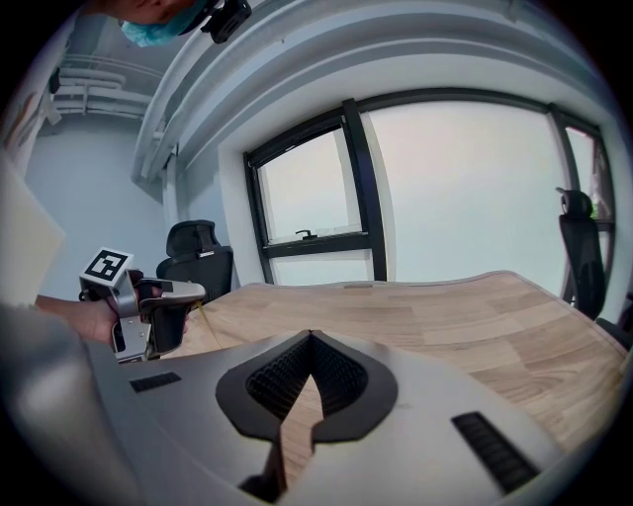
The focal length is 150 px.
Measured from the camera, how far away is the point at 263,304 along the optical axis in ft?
1.829

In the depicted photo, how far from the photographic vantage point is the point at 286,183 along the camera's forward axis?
41.04 inches

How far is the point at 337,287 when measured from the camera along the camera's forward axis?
62.4 centimetres

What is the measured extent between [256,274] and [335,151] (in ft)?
3.446

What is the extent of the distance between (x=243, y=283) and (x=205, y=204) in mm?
723

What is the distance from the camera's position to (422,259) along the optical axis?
2.560ft

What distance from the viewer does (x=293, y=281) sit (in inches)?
46.78

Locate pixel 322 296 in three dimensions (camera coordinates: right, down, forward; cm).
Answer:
(2.3, 15.8, 55.5)

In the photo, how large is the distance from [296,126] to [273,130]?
16.8 centimetres

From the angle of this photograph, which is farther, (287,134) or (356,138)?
(287,134)

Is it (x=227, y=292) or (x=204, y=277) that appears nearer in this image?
(x=204, y=277)

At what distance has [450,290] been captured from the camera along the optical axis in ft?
1.288

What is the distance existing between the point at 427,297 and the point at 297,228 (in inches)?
35.95

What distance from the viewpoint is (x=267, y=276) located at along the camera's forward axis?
3.914ft

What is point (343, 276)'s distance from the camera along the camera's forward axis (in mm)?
1001

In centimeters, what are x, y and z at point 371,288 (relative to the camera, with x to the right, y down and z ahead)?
(21.2, 12.6, 55.4)

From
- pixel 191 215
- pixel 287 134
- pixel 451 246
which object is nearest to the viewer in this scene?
pixel 451 246

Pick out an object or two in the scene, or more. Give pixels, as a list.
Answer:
- spoon [200, 306]
